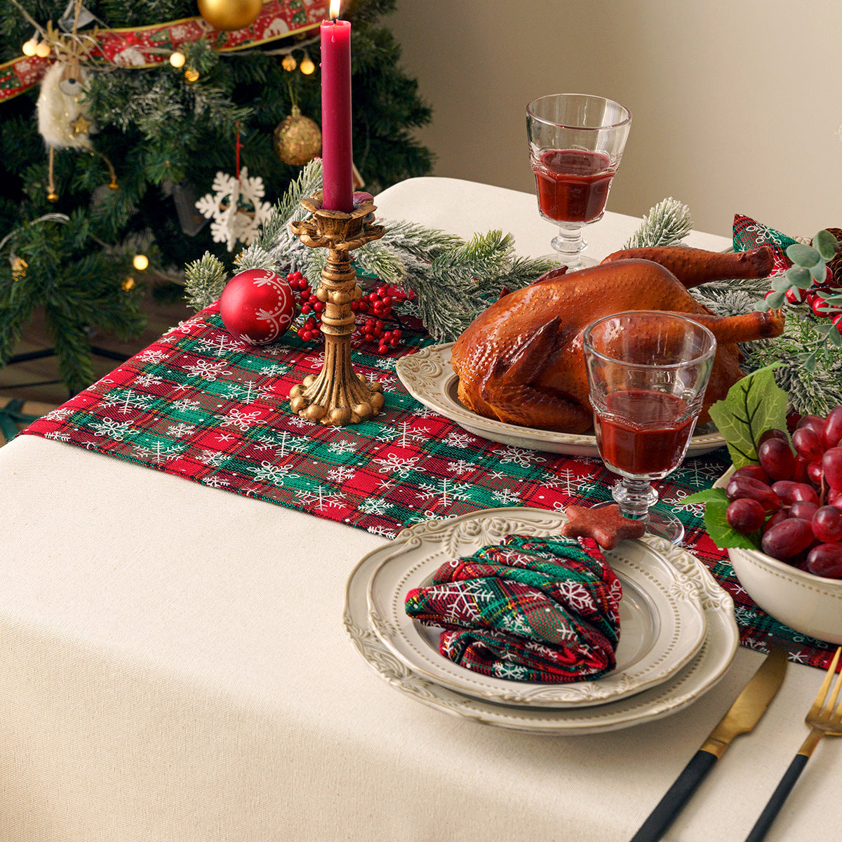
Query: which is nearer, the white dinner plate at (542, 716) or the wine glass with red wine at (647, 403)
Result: The white dinner plate is closer to the camera.
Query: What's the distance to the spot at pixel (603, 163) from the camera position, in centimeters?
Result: Its depth is about 138.1 centimeters.
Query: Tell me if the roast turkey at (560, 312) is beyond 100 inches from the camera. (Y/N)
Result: N.
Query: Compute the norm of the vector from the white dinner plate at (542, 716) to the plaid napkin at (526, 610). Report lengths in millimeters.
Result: They're about 67 millimeters apart.
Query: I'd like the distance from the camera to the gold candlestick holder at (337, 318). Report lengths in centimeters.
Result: I'd say 120.9 centimeters.
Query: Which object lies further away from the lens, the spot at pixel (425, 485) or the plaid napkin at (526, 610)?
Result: That would be the spot at pixel (425, 485).
